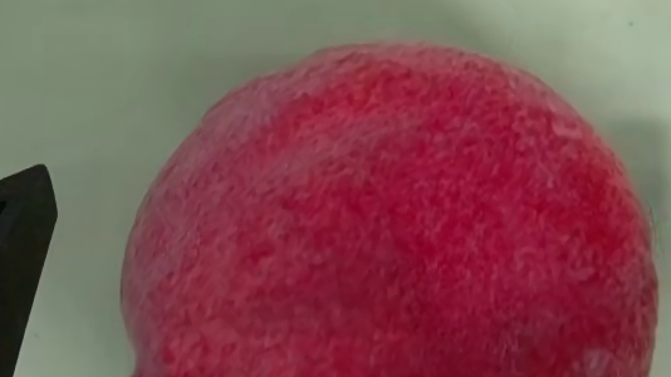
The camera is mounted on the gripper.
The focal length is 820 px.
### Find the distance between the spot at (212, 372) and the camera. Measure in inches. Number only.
3.1

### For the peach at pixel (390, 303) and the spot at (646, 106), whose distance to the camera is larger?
spot at (646, 106)

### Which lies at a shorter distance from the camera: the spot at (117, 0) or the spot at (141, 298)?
spot at (141, 298)

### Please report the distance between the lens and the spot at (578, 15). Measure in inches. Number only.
5.5

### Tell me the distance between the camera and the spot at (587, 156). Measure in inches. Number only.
3.7

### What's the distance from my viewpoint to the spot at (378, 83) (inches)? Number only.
3.6

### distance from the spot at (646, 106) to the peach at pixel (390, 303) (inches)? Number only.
3.2

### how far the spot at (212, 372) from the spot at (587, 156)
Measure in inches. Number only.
1.9

